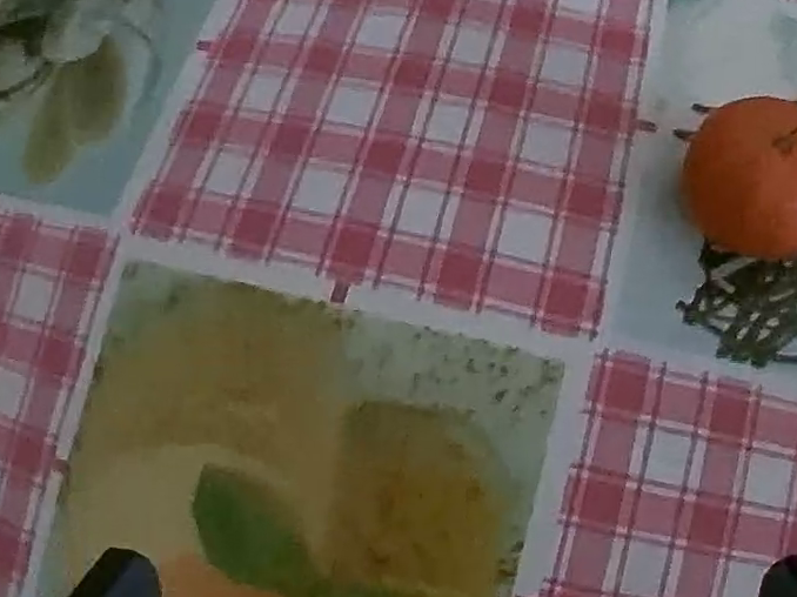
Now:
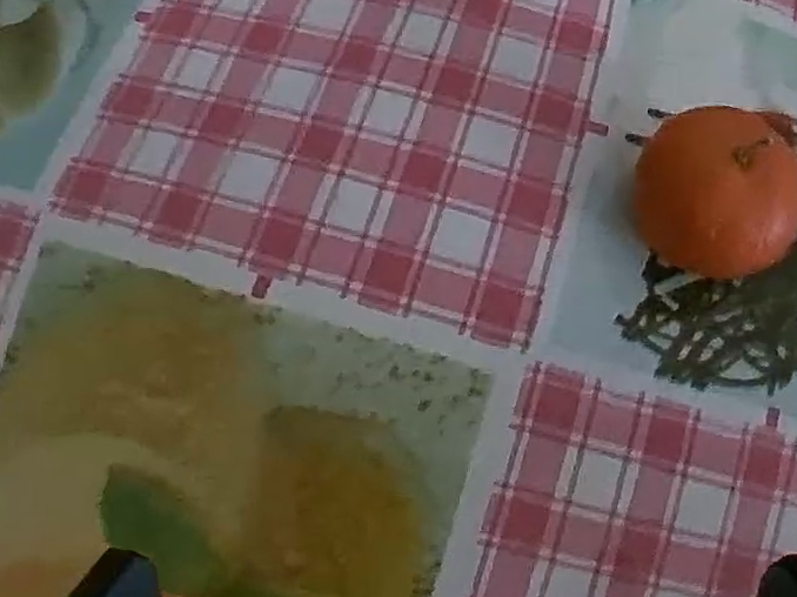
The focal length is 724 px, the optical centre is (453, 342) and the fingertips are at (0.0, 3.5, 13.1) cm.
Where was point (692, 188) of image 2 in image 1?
[739, 177]
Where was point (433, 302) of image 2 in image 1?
[503, 298]
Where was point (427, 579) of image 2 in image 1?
[510, 561]
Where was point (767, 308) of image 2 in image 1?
out of view
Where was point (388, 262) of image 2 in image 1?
[458, 263]
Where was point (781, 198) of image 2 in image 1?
out of view
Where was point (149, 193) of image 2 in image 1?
[225, 211]
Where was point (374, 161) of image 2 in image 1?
[437, 169]
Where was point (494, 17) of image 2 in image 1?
[539, 27]
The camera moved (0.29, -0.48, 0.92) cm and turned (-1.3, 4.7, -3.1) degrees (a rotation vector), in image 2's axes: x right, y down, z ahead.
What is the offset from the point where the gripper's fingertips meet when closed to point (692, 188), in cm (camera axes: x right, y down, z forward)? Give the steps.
In image 1: (739, 177)
Lens distortion: too large to triangulate
Estimated depth: about 14.3 cm
Right of the camera: about 5.0 cm
Down from the camera: about -3.2 cm
Offset = (right, down, depth) - fingertips = (5.0, -3.2, 14.3) - (0.0, 3.5, 13.1) = (5.0, -6.7, 1.2) cm
Is that point where the fingertips would close? no
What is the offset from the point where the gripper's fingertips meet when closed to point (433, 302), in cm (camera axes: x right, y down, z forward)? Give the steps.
In image 1: (503, 298)
Lens distortion: small
With the camera's turn undone = (503, 298) rotated by (1.3, -4.7, 3.1) degrees = (446, 283)
Parallax in y = 283 - 302 = -19 px
Pixels from centre = 283 - 342 = -59 px
Depth = (focal length * move down - pixels from centre * move ahead) / parallax = (724 * (-0.48) - (-59) * 0.92) / (-19) = (-347.52 - (-54.28)) / (-19) = -293.24 / (-19) = 15.4 cm
Right of the camera = (x - centre x) * depth / focal length = (433 - 453) * 15.4 / 724 = -0.4 cm
Down from the camera = (y - centre y) * depth / focal length = (302 - 342) * 15.4 / 724 = -0.9 cm
Offset = (right, down, depth) - fingertips = (-0.4, -0.9, 15.4) - (0.0, 3.5, 13.1) = (-0.4, -4.4, 2.3) cm
Is that point where the fingertips would close? no
